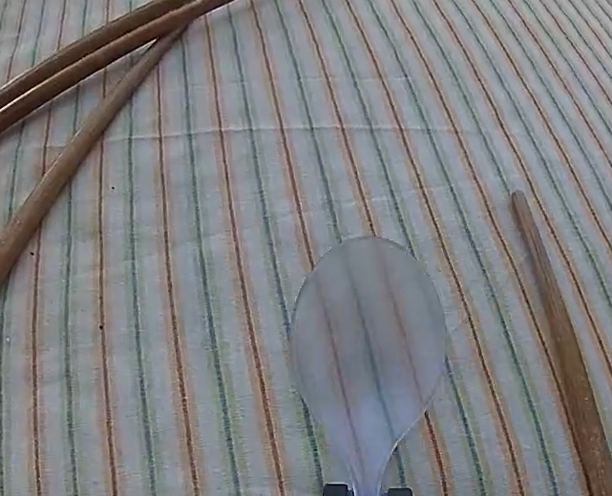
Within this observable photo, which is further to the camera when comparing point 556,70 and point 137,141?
point 556,70

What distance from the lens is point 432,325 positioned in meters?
0.138

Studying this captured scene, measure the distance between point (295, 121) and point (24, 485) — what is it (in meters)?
0.128

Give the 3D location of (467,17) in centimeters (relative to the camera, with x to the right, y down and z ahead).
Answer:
(6.4, -9.8, 22.6)

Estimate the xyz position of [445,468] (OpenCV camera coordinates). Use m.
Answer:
(0.032, 0.050, 0.126)

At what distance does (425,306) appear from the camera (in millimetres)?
140

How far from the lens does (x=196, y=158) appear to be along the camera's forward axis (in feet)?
0.561

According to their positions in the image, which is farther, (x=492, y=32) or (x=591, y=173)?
(x=492, y=32)

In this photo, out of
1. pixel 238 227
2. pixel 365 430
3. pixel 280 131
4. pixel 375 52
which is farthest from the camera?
pixel 375 52

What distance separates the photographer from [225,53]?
0.655ft

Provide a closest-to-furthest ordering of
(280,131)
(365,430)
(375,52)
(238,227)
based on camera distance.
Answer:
(365,430) → (238,227) → (280,131) → (375,52)

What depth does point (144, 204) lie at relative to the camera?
16.1cm

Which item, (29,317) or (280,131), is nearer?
(29,317)

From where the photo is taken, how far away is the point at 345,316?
0.139 meters

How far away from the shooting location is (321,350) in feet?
0.444

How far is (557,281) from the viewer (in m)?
0.152

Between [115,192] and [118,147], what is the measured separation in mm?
18

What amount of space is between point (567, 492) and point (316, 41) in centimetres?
16.9

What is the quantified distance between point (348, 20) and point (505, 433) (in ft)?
0.528

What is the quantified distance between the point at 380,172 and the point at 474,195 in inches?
1.14

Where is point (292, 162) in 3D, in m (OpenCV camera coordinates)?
(-0.004, -0.025, 0.172)

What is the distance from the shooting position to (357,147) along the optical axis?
0.178 m

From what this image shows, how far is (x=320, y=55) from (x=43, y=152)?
98 mm
